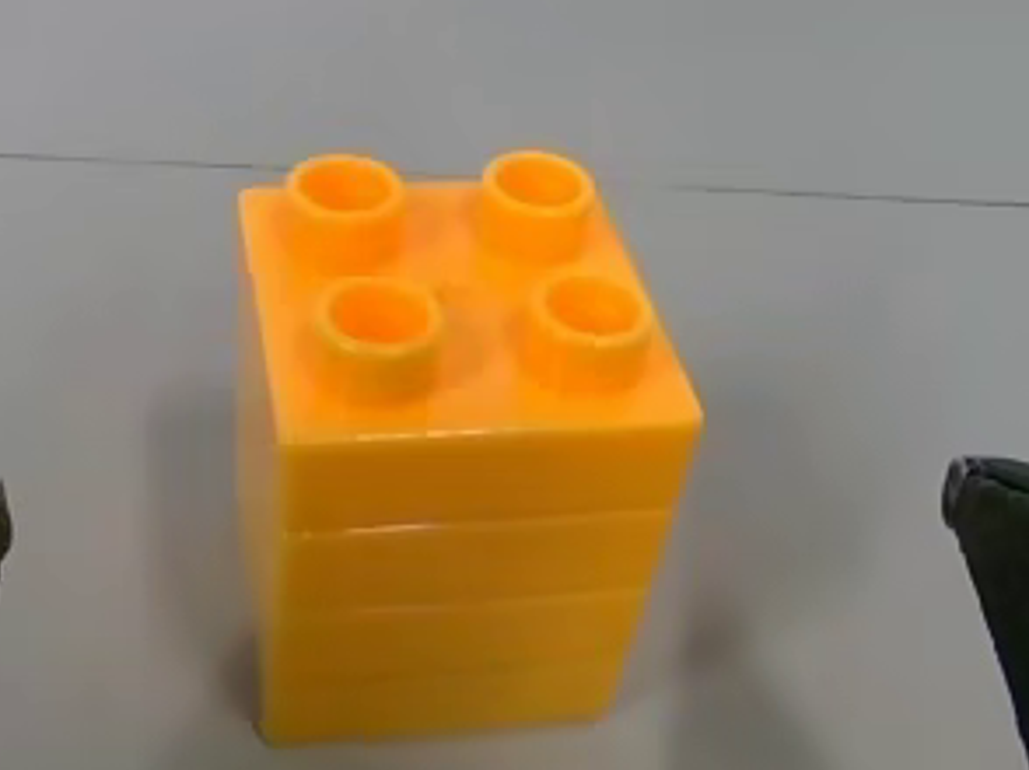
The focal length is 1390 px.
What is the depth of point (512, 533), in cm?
10.7
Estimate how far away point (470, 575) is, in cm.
10.9
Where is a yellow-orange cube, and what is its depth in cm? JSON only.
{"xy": [467, 446], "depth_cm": 10.1}
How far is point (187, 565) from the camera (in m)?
0.134
